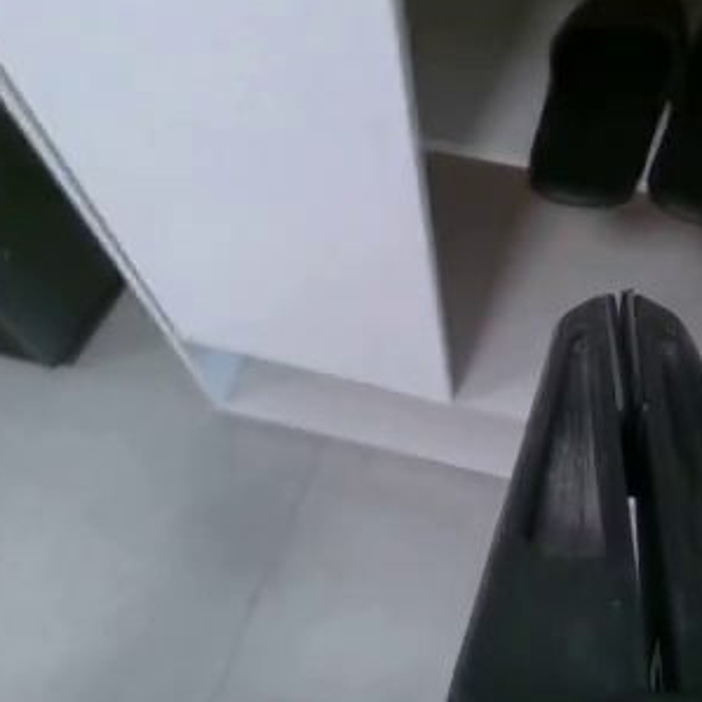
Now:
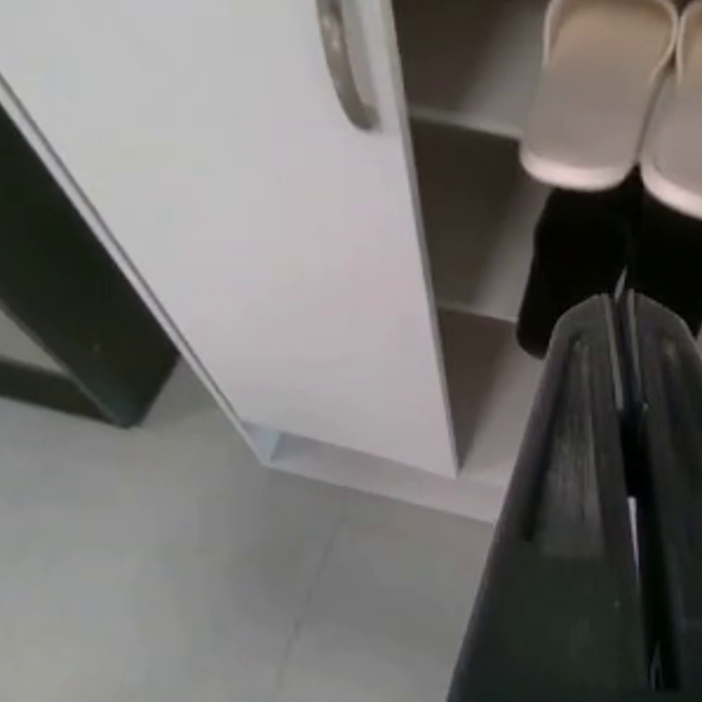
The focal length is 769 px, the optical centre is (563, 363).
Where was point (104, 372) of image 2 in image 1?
[20, 289]
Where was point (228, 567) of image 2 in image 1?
[172, 526]
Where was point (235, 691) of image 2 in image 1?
[175, 675]
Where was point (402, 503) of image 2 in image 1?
[383, 450]
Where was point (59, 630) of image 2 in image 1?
out of view
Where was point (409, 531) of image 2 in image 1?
[391, 483]
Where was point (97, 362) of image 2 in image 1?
[10, 276]
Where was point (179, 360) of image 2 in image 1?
[121, 290]
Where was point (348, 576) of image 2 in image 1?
[317, 536]
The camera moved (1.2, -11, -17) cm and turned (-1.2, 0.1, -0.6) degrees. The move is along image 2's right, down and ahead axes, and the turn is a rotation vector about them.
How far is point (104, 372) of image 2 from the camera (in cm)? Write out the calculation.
Match in image 1: (20, 289)
Lens distortion: small
Without the rotation = (20, 289) rotated by (1.2, -0.1, 0.6) degrees = (18, 267)
Parallax in y = 267 − 372 = -105 px
Pixels from centre = 267 − 363 = -96 px
Depth = (focal length × move down − pixels from centre × move ahead) / parallax = (769 × (-11) − (-96) × (-17)) / (-105) = (-8459 − 1632) / (-105) = -10091 / (-105) = 96.1 cm
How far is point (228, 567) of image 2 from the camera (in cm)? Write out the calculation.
Match in image 1: (172, 526)
Lens distortion: small
Without the rotation = (172, 526) rotated by (1.2, -0.1, 0.6) degrees = (170, 505)
Parallax in y = 505 − 567 = -62 px
Pixels from centre = 505 − 363 = 142 px
Depth = (focal length × move down − pixels from centre × move ahead) / parallax = (769 × (-11) − 142 × (-17)) / (-62) = (-8459 − (-2414)) / (-62) = -6045 / (-62) = 97.5 cm
